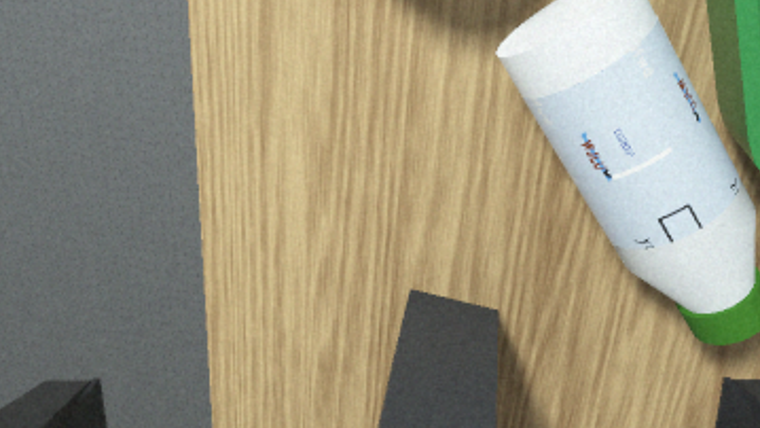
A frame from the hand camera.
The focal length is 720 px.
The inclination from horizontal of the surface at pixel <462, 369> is 90°.
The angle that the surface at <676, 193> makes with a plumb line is 80°.
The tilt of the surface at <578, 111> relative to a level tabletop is 22°.
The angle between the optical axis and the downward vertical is 28°.
